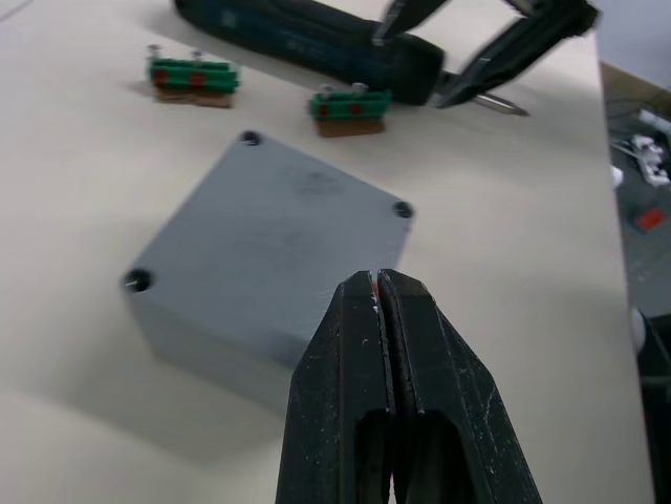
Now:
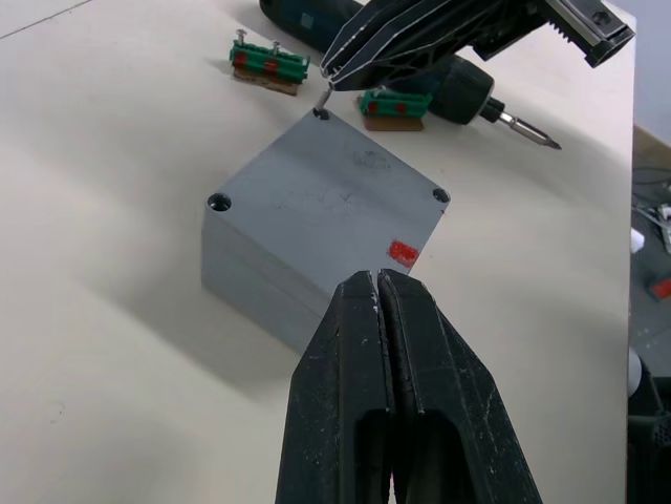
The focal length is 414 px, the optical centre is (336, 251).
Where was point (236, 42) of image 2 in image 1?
[152, 59]
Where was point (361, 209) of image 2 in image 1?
[312, 248]
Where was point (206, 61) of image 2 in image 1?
[121, 86]
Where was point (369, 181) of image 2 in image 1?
[318, 210]
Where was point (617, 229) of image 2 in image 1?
[599, 190]
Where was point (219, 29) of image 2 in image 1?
[133, 45]
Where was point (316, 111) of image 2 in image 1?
[246, 136]
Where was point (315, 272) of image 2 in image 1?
[266, 343]
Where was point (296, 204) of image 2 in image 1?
[234, 260]
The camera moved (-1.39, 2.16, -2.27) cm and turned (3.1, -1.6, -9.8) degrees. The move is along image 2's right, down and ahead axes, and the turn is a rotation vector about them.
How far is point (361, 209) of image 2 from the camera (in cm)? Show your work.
In image 1: (312, 248)
Lens distortion: small
Corrected for the turn = (312, 248) rotated by (-3.1, 1.6, 9.8) degrees = (322, 267)
Disparity in y = 267 − 209 = 58 px
Pixels from centre = 267 − 251 = 16 px
Depth = (focal length × move down − pixels from centre × move ahead) / disparity = (414 × 2.16 − 16 × (-2.27)) / 58 = (894.24 − (-36.32)) / 58 = 930.56 / 58 = 16.0 cm
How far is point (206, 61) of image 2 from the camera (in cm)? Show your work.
In image 1: (121, 86)
Lens distortion: small
Corrected for the turn = (121, 86) rotated by (-3.1, 1.6, 9.8) degrees = (168, 82)
Disparity in x = 168 − 206 = -38 px
Pixels from centre = 168 − 336 = -168 px
Depth = (focal length × move right − pixels from centre × move ahead) / disparity = (414 × (-1.39) − (-168) × (-2.27)) / (-38) = (-575.46 − 381.36) / (-38) = -956.82 / (-38) = 25.2 cm
